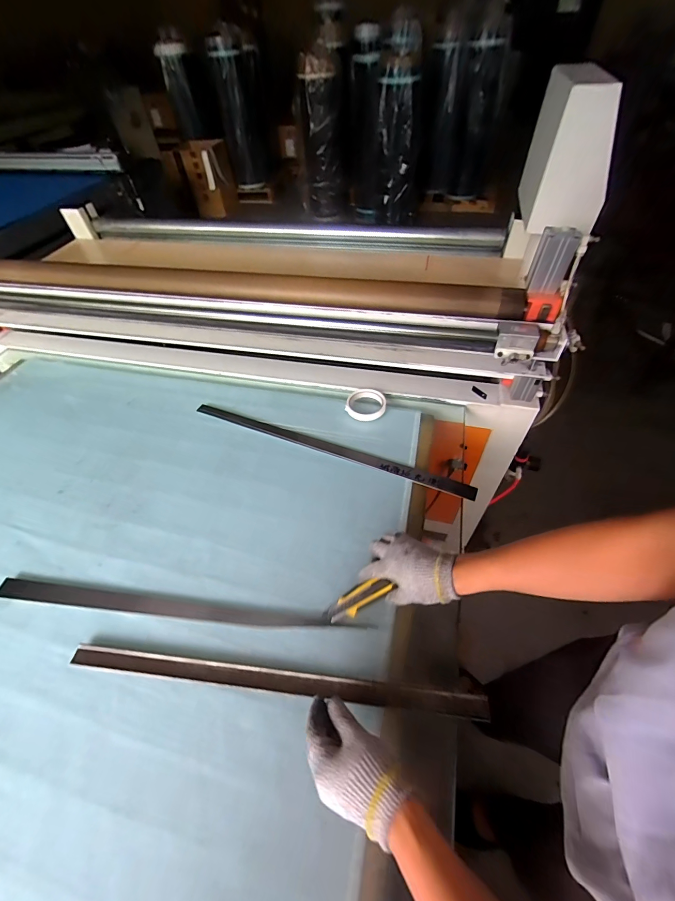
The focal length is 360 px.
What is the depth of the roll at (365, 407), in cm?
82.8
